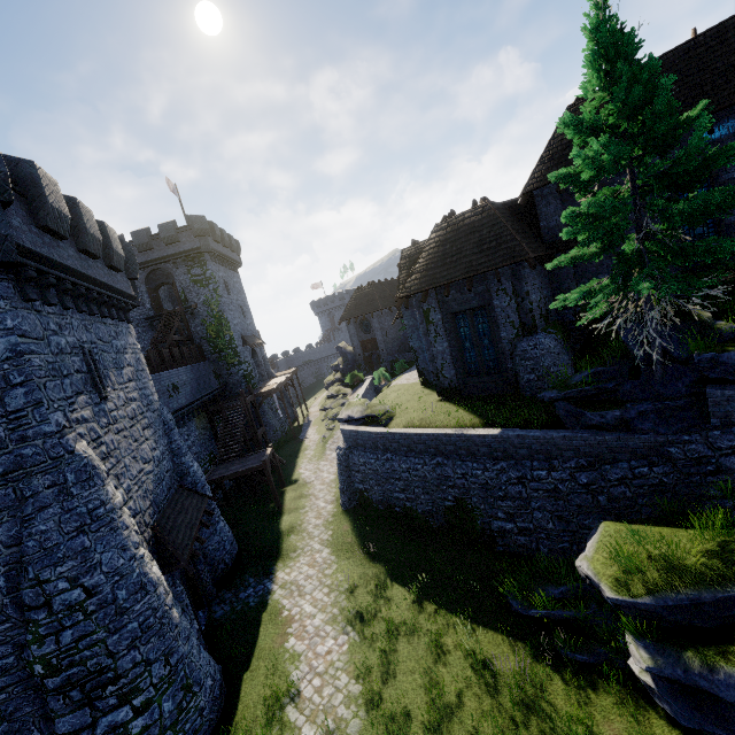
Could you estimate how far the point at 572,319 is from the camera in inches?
676

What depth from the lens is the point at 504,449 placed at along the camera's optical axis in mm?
13555

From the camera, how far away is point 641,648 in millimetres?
7508

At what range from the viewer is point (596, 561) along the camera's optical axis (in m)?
8.91

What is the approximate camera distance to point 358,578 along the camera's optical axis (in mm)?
15297

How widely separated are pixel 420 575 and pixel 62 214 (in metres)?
17.4

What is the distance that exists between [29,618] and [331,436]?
23.6 m

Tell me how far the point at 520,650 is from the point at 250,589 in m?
11.5

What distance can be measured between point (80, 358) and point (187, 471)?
27.9 feet

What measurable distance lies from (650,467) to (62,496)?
15.9 meters

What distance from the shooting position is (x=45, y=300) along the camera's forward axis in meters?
10.6

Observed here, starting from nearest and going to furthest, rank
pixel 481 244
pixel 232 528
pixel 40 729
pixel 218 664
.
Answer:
1. pixel 40 729
2. pixel 218 664
3. pixel 481 244
4. pixel 232 528

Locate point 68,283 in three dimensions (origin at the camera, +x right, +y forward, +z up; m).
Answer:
(-9.50, 11.66, 2.68)

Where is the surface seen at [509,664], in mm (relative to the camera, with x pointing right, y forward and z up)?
(3950, 10234, -8267)

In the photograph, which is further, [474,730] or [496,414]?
[496,414]

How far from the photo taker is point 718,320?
1035 cm

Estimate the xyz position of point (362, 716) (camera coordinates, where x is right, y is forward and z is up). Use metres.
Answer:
(-0.14, 9.96, -9.45)

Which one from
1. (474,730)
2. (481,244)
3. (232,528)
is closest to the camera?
(474,730)

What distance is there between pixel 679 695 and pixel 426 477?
369 inches

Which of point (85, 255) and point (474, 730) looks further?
point (85, 255)

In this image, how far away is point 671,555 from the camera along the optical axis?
25.5 ft

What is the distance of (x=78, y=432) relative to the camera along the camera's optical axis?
1025 cm

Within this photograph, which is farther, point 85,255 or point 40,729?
point 85,255
